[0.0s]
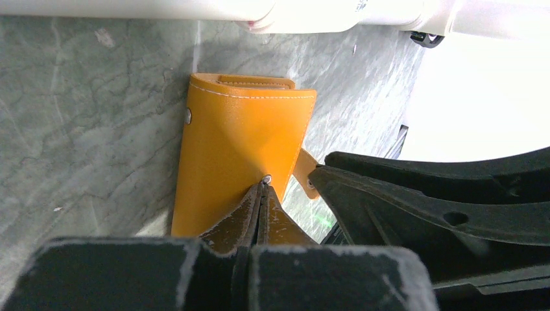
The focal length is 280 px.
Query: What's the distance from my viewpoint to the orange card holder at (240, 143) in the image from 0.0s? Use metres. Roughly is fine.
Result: 0.12 metres.
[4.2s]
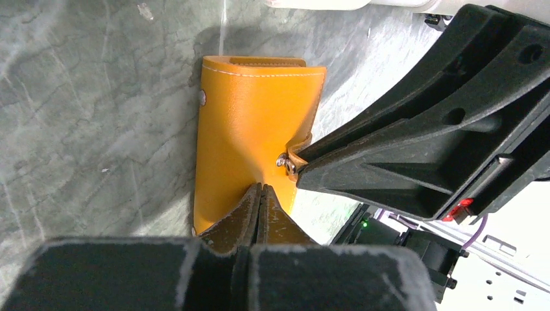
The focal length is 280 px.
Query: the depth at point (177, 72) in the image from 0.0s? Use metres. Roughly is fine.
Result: 0.11 metres.
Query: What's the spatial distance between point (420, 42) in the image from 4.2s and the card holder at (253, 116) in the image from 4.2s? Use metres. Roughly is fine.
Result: 0.33 metres.
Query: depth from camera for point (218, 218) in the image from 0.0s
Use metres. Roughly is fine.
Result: 0.14 metres.
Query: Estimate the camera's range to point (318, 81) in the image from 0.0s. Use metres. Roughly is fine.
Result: 0.20 metres.
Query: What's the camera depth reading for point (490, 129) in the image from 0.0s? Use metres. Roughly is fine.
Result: 0.48 metres.
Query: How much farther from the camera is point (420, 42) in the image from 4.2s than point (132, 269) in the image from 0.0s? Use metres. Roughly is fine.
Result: 0.32 metres.
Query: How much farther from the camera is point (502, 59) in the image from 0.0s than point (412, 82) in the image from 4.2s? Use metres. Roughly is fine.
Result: 0.28 metres.
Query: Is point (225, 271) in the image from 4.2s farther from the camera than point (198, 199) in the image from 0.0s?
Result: No.
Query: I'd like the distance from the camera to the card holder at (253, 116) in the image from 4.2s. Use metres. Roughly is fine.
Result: 0.12 metres.
